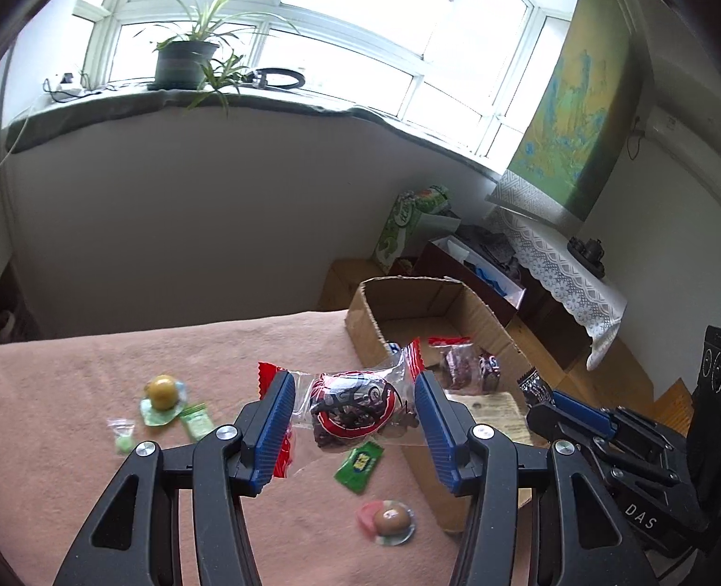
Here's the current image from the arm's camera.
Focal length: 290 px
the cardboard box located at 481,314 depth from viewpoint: 13.5 in.
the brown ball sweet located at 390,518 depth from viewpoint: 6.5 in.
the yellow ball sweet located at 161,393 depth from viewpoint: 6.9 in.
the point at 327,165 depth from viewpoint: 25.4 in.
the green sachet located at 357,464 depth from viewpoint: 7.9 in.
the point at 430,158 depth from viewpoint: 30.5 in.
